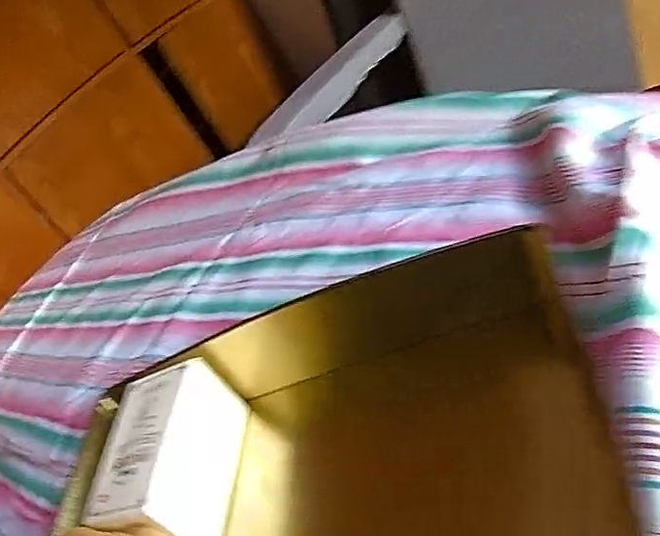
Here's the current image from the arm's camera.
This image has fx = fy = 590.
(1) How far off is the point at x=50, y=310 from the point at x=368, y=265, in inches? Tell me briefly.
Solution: Measured point to point, the point at x=368, y=265 and the point at x=50, y=310 are 18.1 inches apart.
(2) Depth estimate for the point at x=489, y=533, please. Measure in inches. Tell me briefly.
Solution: Seen from the camera, the point at x=489, y=533 lies at a depth of 8.1 inches.
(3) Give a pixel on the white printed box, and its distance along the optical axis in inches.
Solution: x=166, y=447, 10.5 inches
